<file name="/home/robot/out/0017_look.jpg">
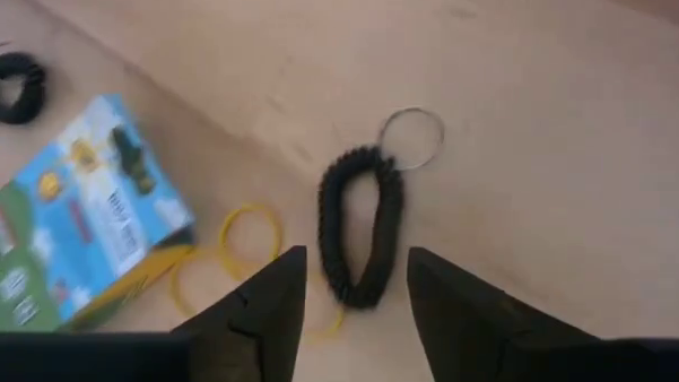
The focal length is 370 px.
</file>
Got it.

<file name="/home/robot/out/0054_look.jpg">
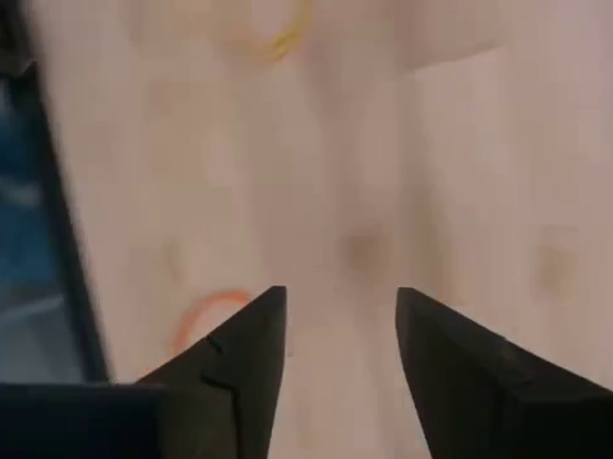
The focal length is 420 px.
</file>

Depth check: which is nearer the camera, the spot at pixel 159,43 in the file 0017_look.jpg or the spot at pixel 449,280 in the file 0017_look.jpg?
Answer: the spot at pixel 449,280 in the file 0017_look.jpg
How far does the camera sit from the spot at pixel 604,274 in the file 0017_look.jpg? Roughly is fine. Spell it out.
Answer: twelve centimetres
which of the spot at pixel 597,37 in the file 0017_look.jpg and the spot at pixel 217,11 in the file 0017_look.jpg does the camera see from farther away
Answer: the spot at pixel 217,11 in the file 0017_look.jpg
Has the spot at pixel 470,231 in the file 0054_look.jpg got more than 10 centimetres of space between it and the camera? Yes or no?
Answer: yes
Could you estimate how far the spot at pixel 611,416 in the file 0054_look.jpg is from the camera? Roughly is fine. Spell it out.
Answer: four centimetres
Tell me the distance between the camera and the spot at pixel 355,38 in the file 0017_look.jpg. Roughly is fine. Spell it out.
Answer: fifteen centimetres
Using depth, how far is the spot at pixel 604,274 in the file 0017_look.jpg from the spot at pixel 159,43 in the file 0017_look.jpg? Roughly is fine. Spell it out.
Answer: twenty-one centimetres
